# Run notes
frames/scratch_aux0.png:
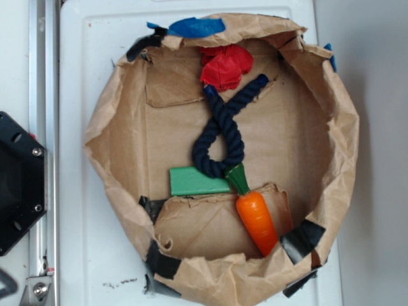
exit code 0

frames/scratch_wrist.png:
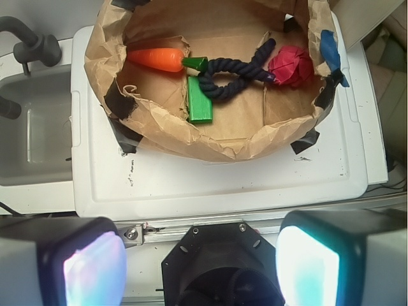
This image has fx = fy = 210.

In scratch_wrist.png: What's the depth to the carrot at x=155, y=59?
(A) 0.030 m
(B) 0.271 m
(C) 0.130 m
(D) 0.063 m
(B) 0.271 m

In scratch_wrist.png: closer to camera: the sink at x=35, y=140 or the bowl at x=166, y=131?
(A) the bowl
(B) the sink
(A) the bowl

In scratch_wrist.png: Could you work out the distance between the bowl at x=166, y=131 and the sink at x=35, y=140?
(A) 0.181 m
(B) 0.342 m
(B) 0.342 m

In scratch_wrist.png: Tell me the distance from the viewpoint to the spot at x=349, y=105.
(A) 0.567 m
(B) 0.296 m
(B) 0.296 m

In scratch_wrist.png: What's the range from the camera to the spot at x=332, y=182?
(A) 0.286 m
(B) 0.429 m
(A) 0.286 m

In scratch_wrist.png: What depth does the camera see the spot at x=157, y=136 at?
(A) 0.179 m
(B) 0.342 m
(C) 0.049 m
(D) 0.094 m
(A) 0.179 m

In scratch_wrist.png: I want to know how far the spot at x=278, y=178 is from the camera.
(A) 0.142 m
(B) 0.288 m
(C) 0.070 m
(B) 0.288 m

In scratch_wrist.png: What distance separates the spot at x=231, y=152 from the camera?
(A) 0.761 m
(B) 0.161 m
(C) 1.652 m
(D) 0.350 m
(B) 0.161 m

